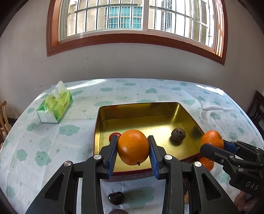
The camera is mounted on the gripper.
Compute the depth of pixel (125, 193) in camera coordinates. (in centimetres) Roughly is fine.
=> Its depth is about 14 cm.
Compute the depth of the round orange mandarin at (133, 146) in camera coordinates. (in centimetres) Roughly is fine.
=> Its depth is about 9 cm.
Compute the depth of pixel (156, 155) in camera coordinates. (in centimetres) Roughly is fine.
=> Its depth is about 8 cm.
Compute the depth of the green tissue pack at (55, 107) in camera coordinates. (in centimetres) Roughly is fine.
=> Its depth is about 25 cm.
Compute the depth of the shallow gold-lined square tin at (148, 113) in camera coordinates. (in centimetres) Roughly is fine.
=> Its depth is about 30 cm.
